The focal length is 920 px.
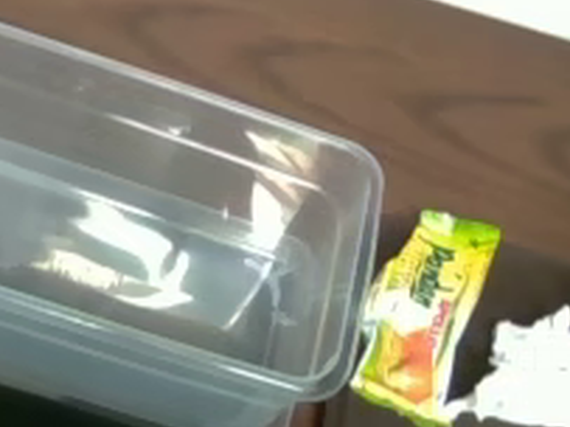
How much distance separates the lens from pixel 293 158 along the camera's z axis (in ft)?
1.460

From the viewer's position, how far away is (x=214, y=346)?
0.466 meters

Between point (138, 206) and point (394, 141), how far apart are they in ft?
0.583

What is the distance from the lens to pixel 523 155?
2.005 feet

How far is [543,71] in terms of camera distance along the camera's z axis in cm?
66.1

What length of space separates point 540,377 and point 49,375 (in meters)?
0.260

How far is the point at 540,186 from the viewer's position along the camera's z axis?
0.600 metres

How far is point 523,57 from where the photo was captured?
66.3 centimetres

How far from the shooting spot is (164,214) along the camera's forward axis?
0.493 metres

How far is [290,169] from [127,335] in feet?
0.451

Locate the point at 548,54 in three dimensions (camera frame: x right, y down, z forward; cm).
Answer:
(18.0, -10.8, 67.2)

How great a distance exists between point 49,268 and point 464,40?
1.121 feet

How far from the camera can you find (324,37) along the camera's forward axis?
61.7 cm

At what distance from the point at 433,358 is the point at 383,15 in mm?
262

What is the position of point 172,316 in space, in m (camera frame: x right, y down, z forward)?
(-0.059, 0.053, 0.469)

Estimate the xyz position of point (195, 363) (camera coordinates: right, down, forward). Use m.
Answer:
(-0.036, 0.059, 0.354)

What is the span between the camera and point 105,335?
35.1cm
